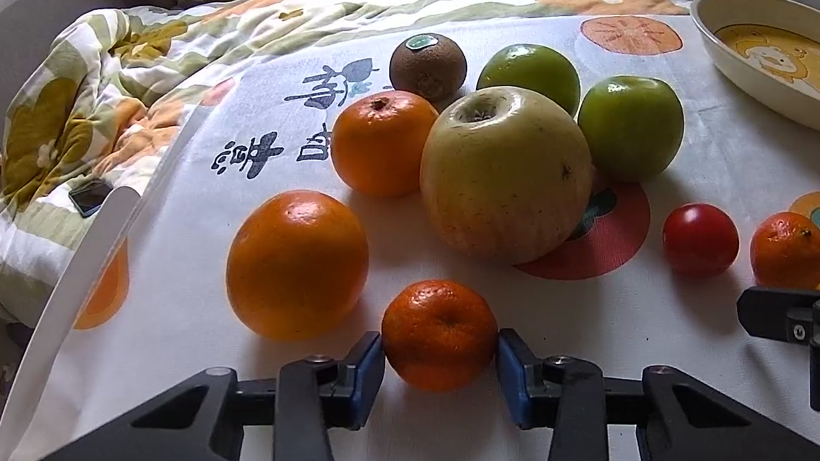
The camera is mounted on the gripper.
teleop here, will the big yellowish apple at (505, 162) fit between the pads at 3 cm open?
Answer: No.
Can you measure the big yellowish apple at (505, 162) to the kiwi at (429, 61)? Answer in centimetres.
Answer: 13.2 cm.
